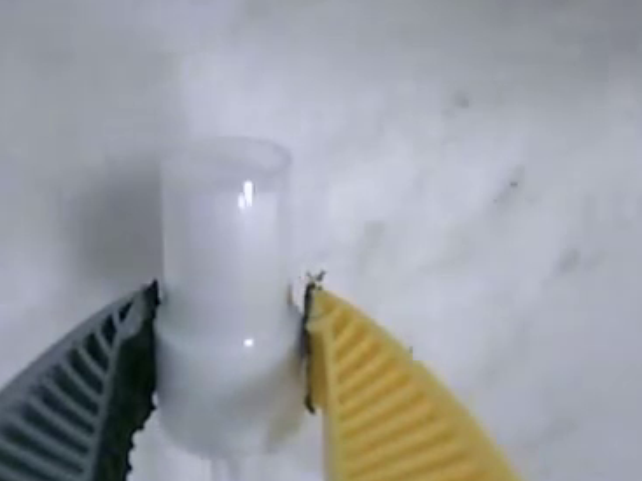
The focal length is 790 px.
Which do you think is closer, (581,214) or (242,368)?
(242,368)

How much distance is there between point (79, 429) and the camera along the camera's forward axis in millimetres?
93

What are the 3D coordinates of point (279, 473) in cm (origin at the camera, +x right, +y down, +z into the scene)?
(-0.8, 4.5, 15.7)

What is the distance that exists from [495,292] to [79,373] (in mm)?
80

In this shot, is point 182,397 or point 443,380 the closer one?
point 182,397

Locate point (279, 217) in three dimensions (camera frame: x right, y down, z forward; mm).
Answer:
(-6, -3, 117)

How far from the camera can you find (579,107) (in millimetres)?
140

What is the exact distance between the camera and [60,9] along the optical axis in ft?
0.402

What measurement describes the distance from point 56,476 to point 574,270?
102mm

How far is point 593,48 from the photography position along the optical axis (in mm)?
137

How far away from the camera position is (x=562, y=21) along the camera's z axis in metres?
0.135

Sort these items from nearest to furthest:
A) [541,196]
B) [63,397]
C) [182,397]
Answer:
[63,397] < [182,397] < [541,196]

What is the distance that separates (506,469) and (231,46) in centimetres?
7.6

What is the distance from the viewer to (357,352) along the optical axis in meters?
0.114

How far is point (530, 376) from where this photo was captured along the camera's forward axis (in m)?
0.157

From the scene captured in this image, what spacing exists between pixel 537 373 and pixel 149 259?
77mm

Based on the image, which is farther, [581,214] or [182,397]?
[581,214]

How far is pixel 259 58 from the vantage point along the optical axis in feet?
0.424

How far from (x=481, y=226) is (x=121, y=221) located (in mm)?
64

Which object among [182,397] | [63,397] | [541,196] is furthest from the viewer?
[541,196]

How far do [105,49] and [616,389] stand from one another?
115 millimetres

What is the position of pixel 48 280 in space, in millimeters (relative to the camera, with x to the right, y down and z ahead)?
(-49, 7, 138)

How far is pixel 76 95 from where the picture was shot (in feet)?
0.419
